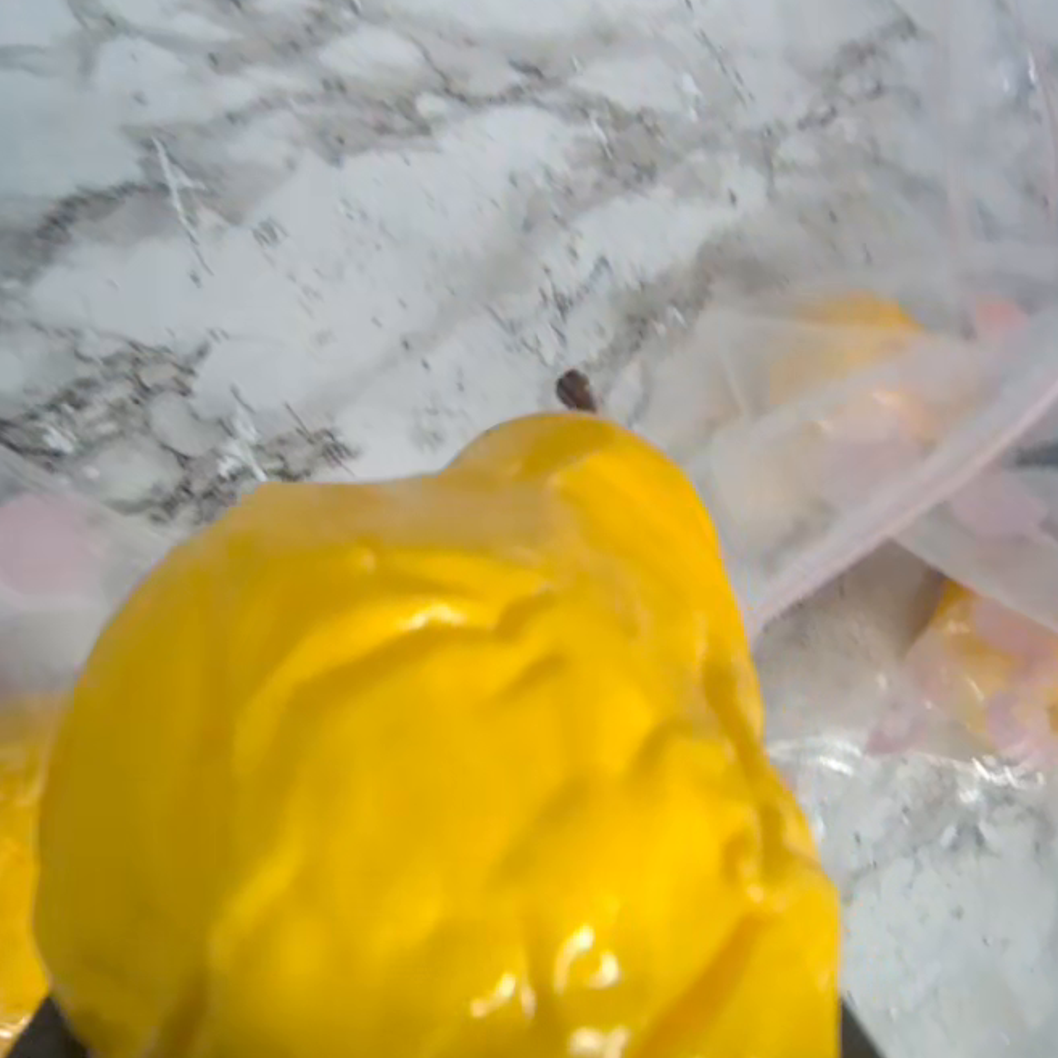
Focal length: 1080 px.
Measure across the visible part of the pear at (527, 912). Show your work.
True span ~ 5.4 cm
Endpoints: (73, 1031), (812, 839)
Span in pixels = sqrt((812 - 73)**2 + (1031 - 839)**2) = 764 px
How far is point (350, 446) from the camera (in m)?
0.35
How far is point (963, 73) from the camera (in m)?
0.57
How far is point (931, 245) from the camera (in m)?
0.51
